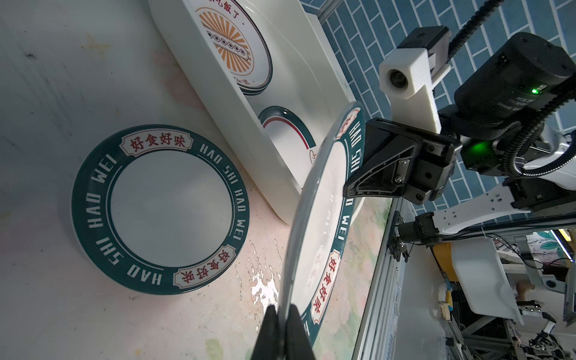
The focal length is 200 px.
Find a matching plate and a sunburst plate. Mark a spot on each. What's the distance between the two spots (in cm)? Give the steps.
Matching plate: at (160, 211), depth: about 22.7 cm
Sunburst plate: at (230, 46), depth: about 34.8 cm
Gap across the image: about 26.2 cm
Depth gap = 34.8 - 22.7 = 12.1 cm
Distance = sqrt(gap across the image^2 + depth gap^2) = sqrt(26.2^2 + 12.1^2) = 28.9 cm
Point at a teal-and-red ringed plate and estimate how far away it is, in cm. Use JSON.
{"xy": [286, 137], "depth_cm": 39.6}
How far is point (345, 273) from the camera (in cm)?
44.6
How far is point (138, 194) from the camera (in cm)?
21.6
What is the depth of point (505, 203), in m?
0.437
